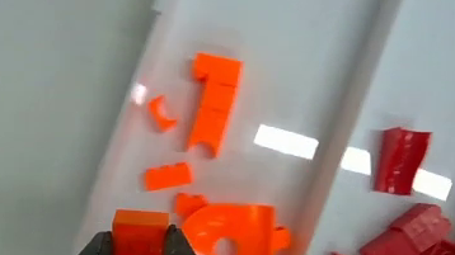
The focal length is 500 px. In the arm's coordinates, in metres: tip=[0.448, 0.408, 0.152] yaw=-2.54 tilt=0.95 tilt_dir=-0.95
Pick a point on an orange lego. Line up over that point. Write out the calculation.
Orange lego: pixel (172, 175)
Spot straight below the gripper: (141, 240)
Gap right in the picture ≈ 0.009 m
Gap up in the picture ≈ 0.028 m
Picture right, in the arm's axes = (cos(yaw), sin(yaw)) = (cos(-2.54), sin(-2.54)) = (-0.824, -0.566)
Picture up, in the arm's axes = (-sin(yaw), cos(yaw)) = (0.566, -0.824)
Move = gap right × picture right + gap up × picture up = 0.009 × (-0.824, -0.566) + 0.028 × (0.566, -0.824) = (0.008, -0.028) m
Target = tip + move = (0.448, 0.408) + (0.008, -0.028) = (0.456, 0.380) m
Length of the move = √(0.008² + (-0.028)²) = 0.029 m
Lined up already (within 0.02 m)? 0.029 ≥ 0.02, so no
